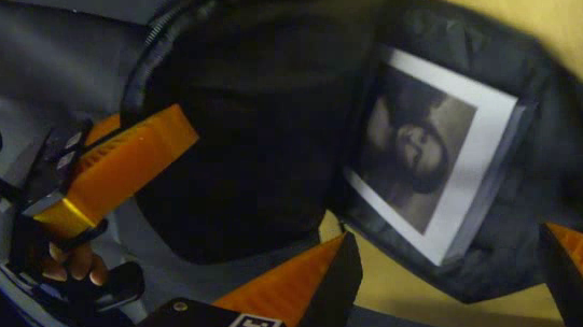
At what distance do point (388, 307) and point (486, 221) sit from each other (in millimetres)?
238

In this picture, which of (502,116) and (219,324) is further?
(502,116)

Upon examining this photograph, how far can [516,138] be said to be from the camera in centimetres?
20.8

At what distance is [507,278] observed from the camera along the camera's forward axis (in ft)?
0.791

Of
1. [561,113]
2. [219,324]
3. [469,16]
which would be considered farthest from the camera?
[469,16]

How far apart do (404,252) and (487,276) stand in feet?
0.307

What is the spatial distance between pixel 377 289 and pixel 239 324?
15.70 inches

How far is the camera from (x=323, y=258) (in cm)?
13.6

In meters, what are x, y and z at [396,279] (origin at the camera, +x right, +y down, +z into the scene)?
(0.114, 0.167, 0.401)

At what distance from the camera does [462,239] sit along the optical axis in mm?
268

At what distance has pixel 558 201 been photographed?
0.630ft

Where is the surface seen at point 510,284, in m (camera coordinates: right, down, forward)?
(0.167, 0.127, 0.238)

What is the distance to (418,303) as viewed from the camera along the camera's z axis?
366mm

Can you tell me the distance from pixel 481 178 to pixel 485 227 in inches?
2.21

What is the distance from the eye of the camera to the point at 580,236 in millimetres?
102

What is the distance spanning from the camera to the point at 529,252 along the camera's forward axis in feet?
0.717

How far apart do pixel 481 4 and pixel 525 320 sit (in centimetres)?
34.7

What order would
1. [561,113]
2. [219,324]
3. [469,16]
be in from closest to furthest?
[219,324] → [561,113] → [469,16]

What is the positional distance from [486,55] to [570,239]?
0.183 metres

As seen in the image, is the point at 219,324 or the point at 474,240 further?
the point at 474,240

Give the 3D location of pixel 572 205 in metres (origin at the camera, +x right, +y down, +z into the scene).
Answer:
(0.185, 0.045, 0.182)

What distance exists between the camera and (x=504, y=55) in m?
0.209
